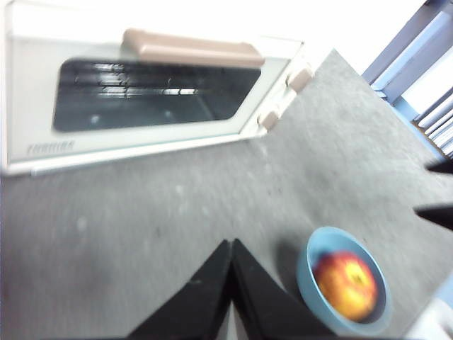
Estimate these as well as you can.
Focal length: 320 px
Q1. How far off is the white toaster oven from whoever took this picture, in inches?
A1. 14.0 inches

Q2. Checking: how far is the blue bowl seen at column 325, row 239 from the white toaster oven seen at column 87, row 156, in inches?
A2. 12.5 inches

